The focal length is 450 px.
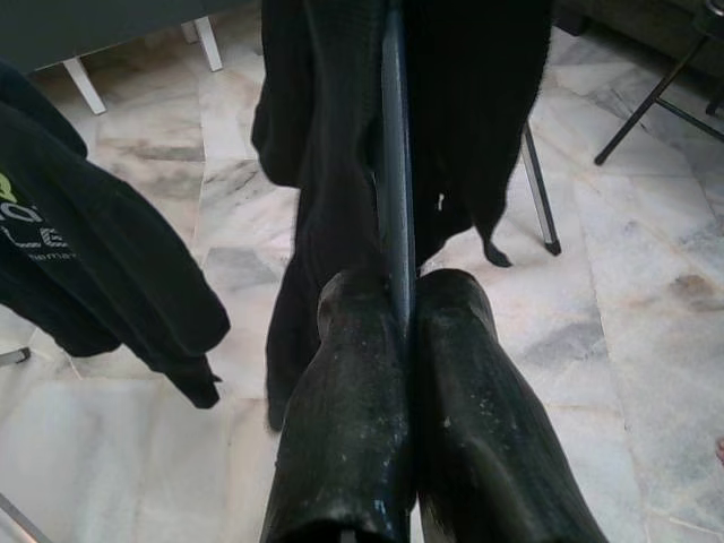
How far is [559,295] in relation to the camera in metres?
0.95

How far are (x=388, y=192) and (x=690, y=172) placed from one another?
1372 mm

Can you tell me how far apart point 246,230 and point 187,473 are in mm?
548

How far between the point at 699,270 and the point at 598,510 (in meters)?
0.58

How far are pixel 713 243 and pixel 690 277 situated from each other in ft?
0.41

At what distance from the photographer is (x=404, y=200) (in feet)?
0.26

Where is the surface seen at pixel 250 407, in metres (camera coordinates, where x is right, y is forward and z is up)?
(-0.210, 0.846, -0.249)

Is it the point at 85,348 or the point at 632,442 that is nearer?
the point at 85,348

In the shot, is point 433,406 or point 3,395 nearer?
point 433,406

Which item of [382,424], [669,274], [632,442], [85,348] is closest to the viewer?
[382,424]

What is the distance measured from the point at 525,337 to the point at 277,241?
23.13 inches

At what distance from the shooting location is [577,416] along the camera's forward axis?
0.80 metres

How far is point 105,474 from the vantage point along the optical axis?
31.18 inches

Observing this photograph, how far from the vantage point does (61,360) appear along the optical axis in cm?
90.8

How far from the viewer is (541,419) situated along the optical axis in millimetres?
62

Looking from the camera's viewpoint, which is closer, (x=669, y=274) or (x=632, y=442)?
(x=632, y=442)

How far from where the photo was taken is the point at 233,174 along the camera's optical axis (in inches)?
47.44

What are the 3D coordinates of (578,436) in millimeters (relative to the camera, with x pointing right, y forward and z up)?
(378, 784, -281)

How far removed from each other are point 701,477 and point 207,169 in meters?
1.25

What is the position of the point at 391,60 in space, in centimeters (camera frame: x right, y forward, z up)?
(0.5, 8.0, 3.8)

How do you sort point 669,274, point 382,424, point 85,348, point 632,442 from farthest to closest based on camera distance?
point 669,274
point 632,442
point 85,348
point 382,424

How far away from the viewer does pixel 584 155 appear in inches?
46.97

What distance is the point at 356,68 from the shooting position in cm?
8.6
